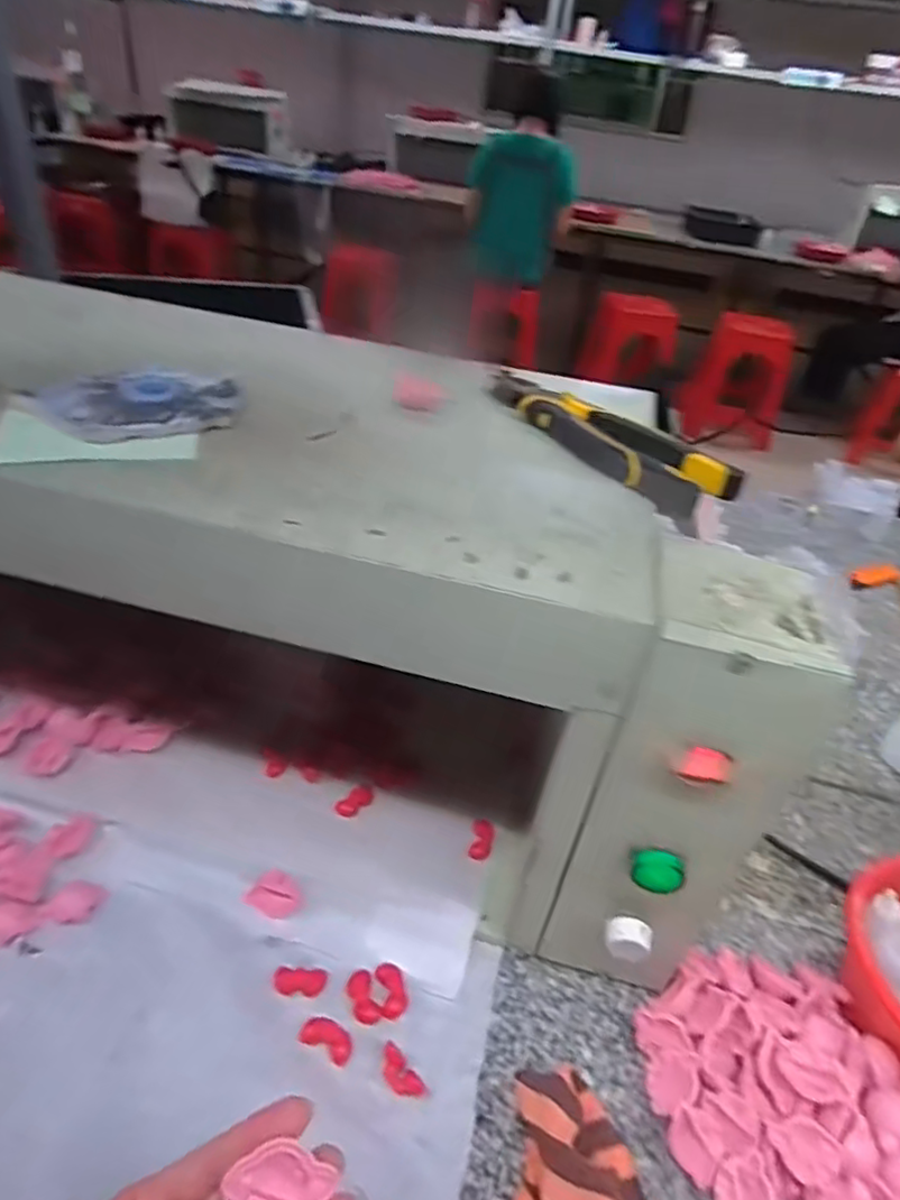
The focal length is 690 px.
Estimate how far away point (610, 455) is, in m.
0.40
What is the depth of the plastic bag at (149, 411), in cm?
38.4
